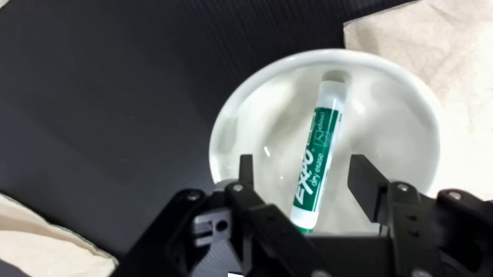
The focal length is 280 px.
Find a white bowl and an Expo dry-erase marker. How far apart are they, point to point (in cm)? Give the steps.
White bowl: at (396, 126), depth ≈ 17.6 cm
Expo dry-erase marker: at (319, 154), depth ≈ 16.6 cm
Difference across the image ≈ 5.3 cm
Depth difference = 17.6 − 16.6 = 1.0 cm
Distance = √(difference across the image² + depth difference²) = √(5.3² + 1.0²) = 5.4 cm
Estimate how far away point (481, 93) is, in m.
0.186
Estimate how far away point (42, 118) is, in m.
0.235
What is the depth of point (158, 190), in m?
0.257
